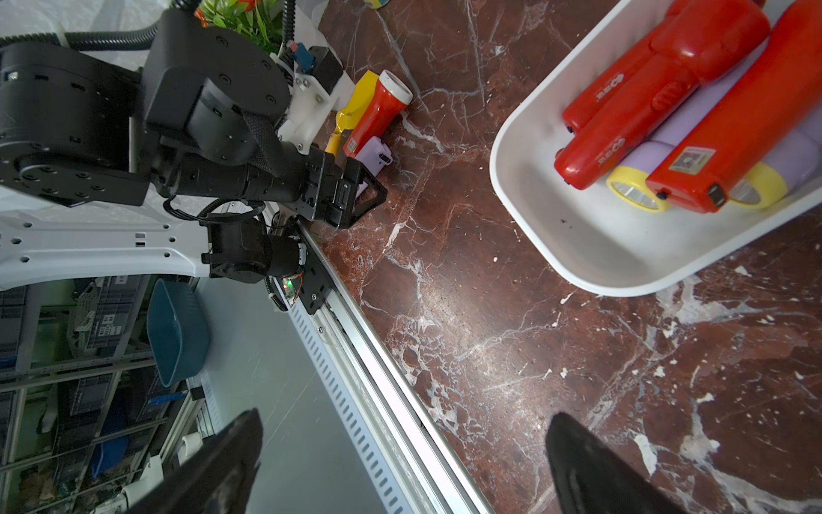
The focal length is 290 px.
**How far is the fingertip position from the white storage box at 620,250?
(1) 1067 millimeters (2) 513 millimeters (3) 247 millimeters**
3

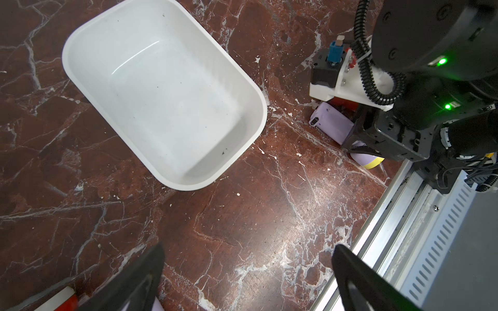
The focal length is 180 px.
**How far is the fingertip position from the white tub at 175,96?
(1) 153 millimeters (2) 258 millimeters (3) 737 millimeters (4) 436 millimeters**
2

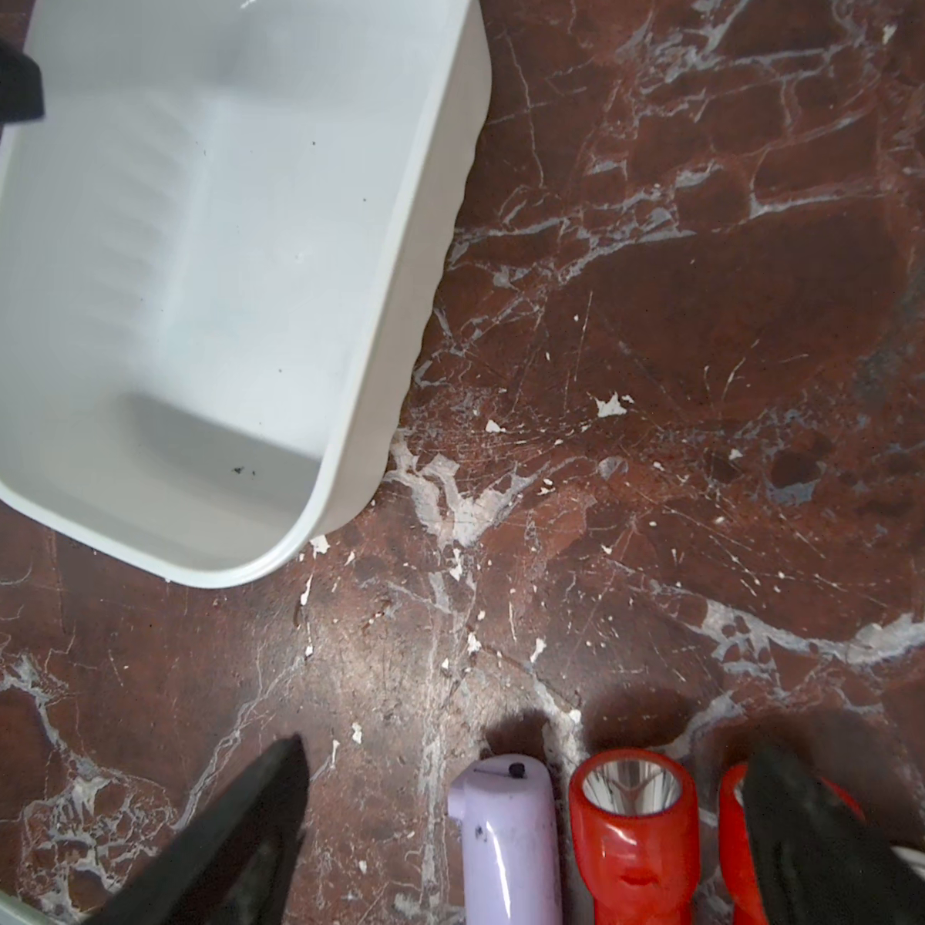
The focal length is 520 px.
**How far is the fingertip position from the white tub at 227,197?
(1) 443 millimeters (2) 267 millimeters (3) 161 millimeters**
2

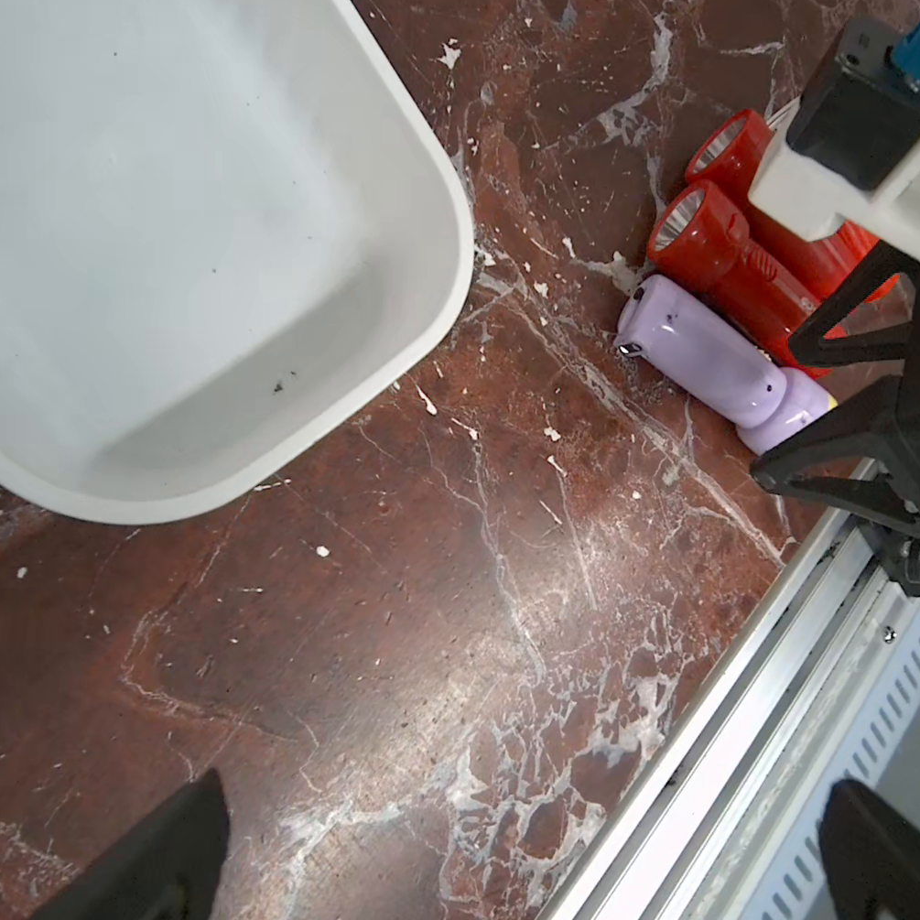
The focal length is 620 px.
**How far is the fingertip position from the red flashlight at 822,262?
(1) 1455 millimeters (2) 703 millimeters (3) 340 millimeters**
3

